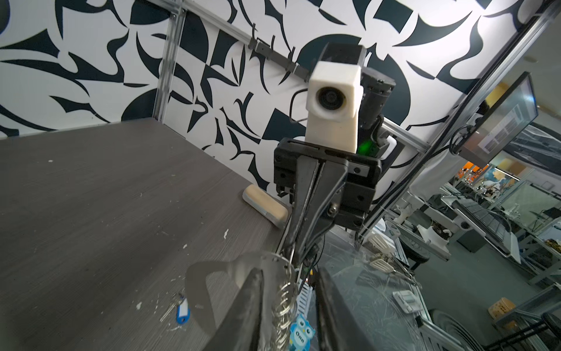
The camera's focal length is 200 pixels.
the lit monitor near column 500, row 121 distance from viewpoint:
0.52 m
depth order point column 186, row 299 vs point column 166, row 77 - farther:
Point column 166, row 77
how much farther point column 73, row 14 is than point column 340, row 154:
0.32 m
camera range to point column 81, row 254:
0.37 m
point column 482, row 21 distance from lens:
0.55 m
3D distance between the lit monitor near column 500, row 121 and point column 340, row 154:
0.63 m
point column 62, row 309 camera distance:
0.31 m
